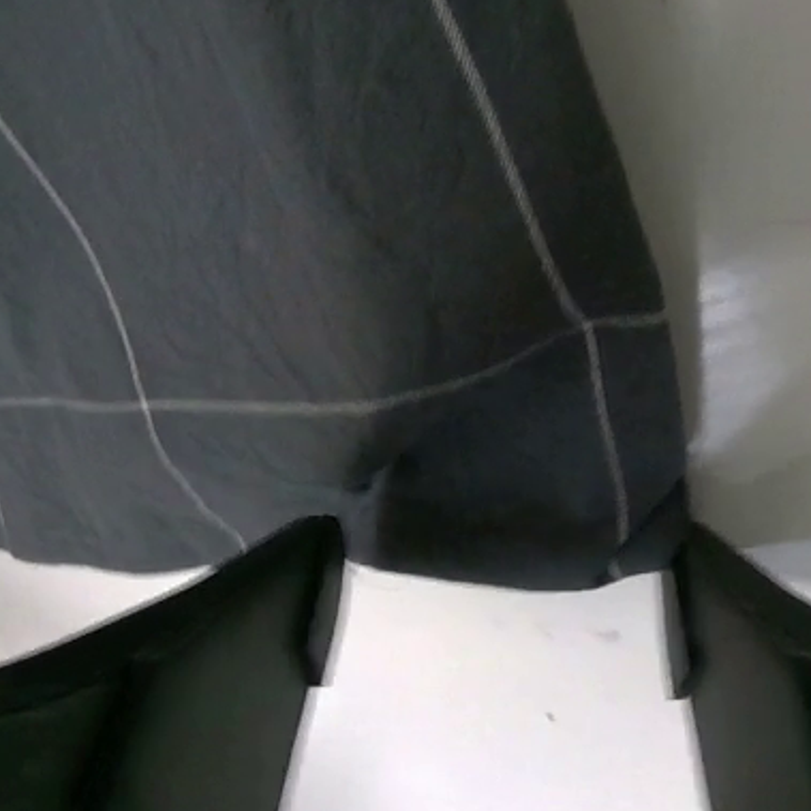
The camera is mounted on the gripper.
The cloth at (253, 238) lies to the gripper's left.
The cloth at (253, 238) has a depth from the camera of 13 centimetres.
